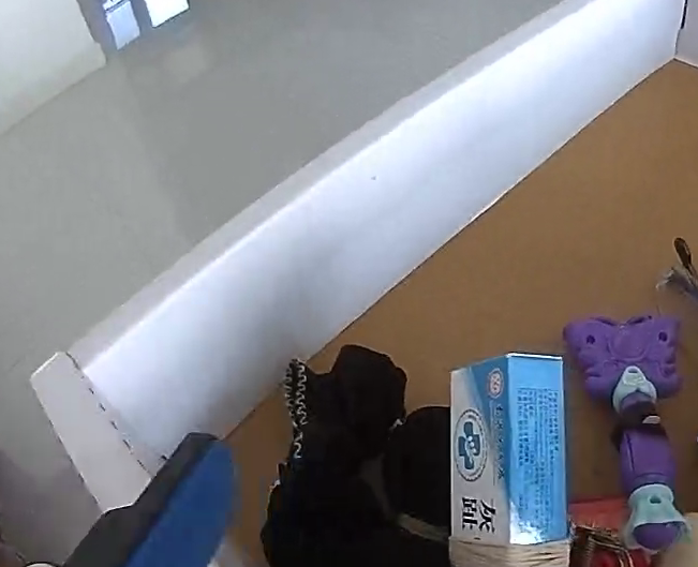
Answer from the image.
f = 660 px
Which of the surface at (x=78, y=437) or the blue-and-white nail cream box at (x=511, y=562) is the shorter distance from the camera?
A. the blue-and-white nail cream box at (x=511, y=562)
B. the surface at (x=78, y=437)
A
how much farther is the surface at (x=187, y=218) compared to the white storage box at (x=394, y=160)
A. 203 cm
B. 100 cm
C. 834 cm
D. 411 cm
B
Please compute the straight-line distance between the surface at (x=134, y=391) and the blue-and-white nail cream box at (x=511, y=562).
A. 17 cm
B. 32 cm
A
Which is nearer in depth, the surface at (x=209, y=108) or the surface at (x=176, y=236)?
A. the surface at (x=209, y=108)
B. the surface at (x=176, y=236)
B
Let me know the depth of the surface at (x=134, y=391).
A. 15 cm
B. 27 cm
B
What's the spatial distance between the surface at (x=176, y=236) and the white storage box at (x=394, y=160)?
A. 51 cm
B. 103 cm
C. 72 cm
B
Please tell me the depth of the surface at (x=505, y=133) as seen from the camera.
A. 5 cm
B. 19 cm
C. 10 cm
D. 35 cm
D
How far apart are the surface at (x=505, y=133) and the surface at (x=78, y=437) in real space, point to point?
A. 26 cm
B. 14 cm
A
